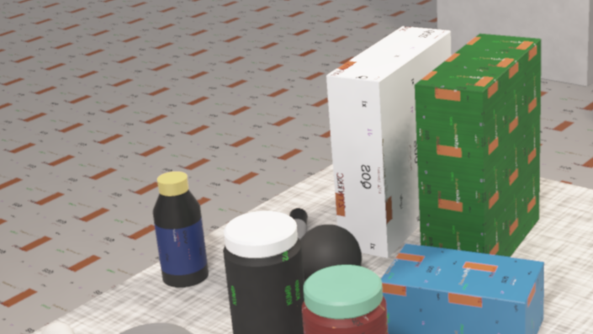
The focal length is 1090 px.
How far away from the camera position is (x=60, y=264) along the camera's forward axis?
2.877 metres

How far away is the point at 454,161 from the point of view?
1.019 meters

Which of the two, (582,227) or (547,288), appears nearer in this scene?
(547,288)

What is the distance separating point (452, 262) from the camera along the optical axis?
99.1cm

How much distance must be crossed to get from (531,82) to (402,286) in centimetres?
27.4

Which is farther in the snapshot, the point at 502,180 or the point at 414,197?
the point at 414,197

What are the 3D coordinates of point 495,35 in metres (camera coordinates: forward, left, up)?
(1.124, -0.207, 0.137)

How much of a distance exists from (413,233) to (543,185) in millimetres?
190

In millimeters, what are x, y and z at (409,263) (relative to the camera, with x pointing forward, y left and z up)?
(995, -103, -89)

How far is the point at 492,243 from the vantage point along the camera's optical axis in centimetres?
105.8

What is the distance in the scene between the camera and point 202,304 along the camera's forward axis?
1.079m

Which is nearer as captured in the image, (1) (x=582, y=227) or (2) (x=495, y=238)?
(2) (x=495, y=238)

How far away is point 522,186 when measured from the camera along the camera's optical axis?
44.02 inches

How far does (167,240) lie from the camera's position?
1.094m

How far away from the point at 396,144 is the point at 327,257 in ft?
0.489

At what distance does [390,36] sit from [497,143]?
0.216 meters

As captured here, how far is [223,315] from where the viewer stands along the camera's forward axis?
3.472 ft
